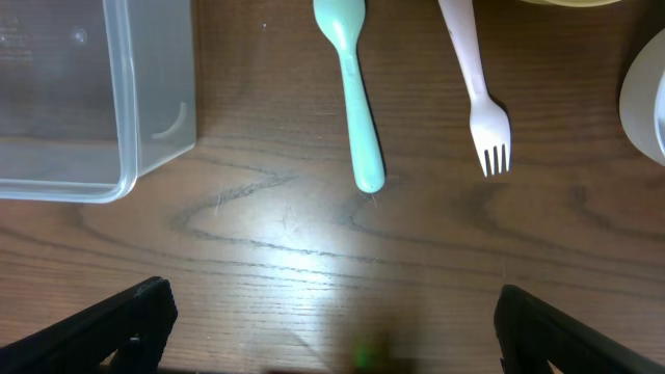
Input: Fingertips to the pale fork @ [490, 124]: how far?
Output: 19.2 centimetres
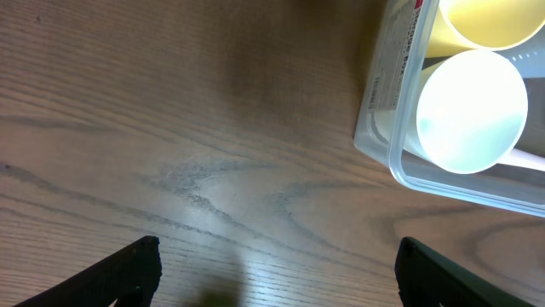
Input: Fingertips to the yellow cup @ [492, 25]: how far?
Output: 21.9 centimetres
